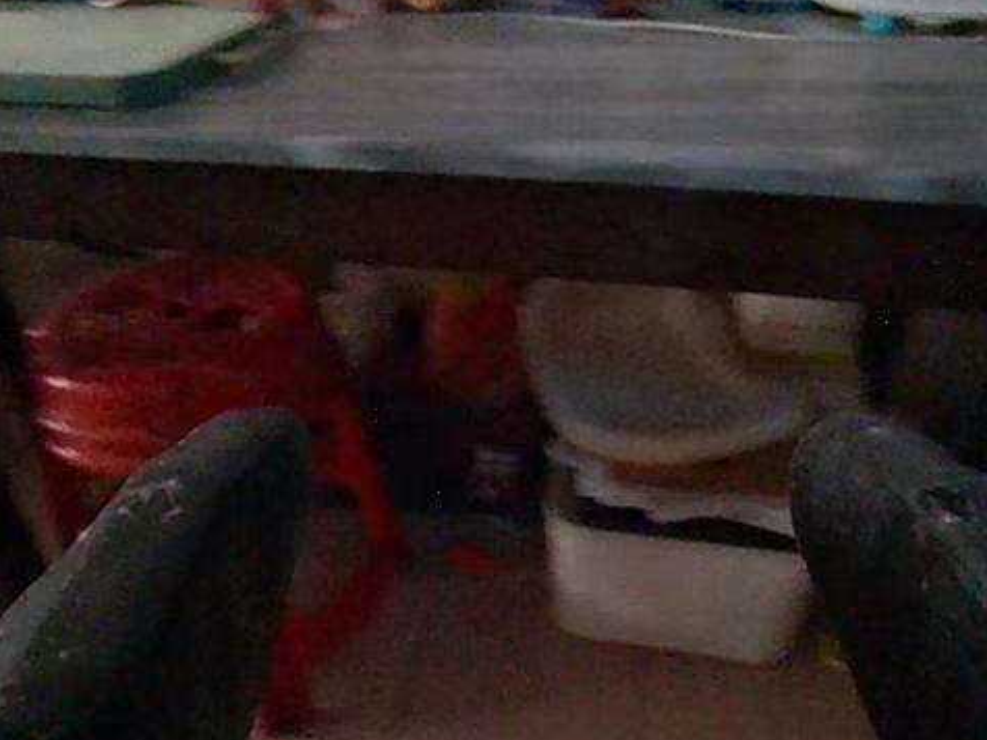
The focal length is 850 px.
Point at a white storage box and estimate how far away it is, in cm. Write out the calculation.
Pixel: (697, 585)
Edges: (547, 544), (803, 621)
Size in pixels = sqrt((803 - 547)**2 + (621 - 544)**2) = 267 px
True size ~ 29.6 cm
Depth = focal length * true size / size in pixels = 850 * 29.6 / 267 = 94.2 cm
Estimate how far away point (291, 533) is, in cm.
9.4
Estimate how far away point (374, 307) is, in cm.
105.1
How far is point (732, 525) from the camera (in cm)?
88.1
